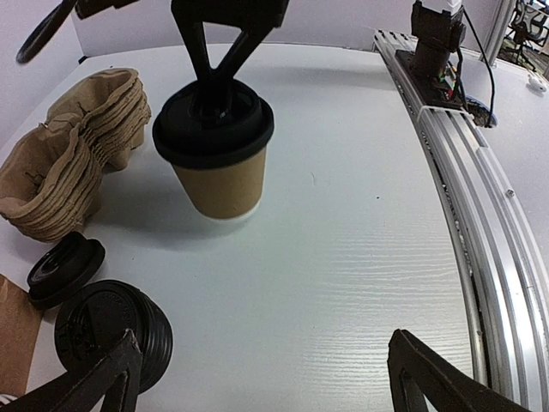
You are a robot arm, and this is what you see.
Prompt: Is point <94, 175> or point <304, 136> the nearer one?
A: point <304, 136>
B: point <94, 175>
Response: B

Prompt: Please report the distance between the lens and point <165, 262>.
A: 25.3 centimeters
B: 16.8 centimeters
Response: A

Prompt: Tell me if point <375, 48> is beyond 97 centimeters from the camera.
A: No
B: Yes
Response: A

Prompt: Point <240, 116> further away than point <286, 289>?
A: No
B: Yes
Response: A

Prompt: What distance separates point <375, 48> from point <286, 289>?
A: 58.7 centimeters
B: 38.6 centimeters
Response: A

